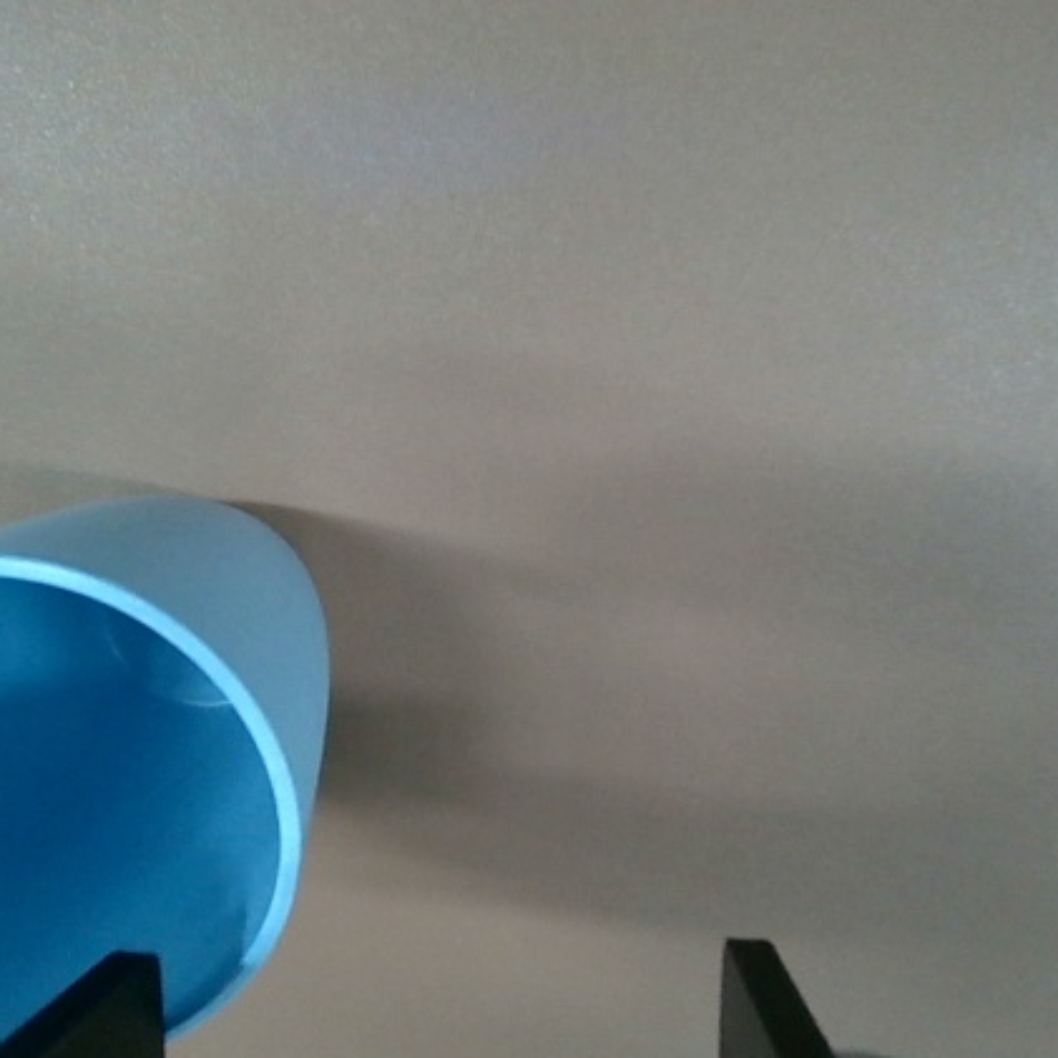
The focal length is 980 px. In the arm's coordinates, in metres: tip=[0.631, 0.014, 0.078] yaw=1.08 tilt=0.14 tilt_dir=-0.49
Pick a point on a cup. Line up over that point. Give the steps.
Cup: at (23, 752)
Going straight down, the gripper lands at: (467, 757)
Error right in the image ≈ -0.087 m
Error up in the image ≈ 0.024 m
Image right, in the arm's axes = (cos(yaw), sin(yaw)) = (cos(1.08), sin(1.08)) = (0.471, 0.882)
Image up, in the arm's axes = (-sin(yaw), cos(yaw)) = (-0.882, 0.471)
Move = error right × image right + error up × image up = -0.087 × (0.471, 0.882) + 0.024 × (-0.882, 0.471) = (-0.062, -0.065) m
Target = tip + move = (0.631, 0.014) + (-0.062, -0.065) = (0.569, -0.051) m
Length of the move = √((-0.062)² + (-0.065)²) = 0.090 m
Lined up before the move (within 0.02 m)? 0.090 ≥ 0.02, so no
